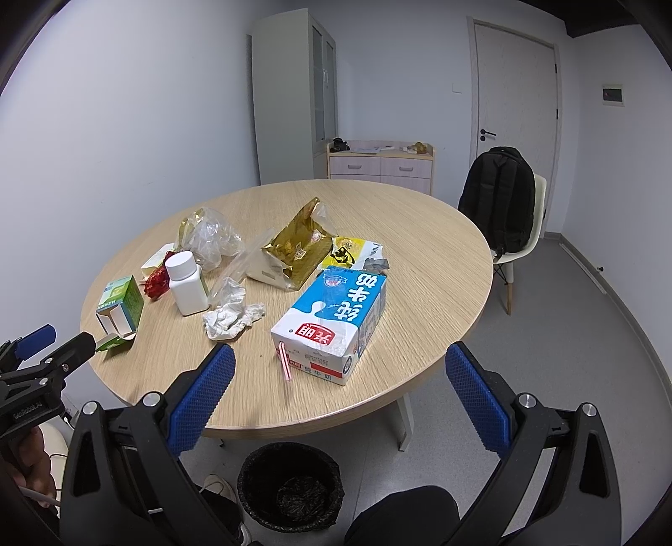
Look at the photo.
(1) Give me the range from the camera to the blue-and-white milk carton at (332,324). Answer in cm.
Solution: 19.9
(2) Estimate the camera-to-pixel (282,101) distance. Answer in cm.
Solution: 126.8
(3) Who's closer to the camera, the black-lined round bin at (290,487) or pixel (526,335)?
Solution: black-lined round bin at (290,487)
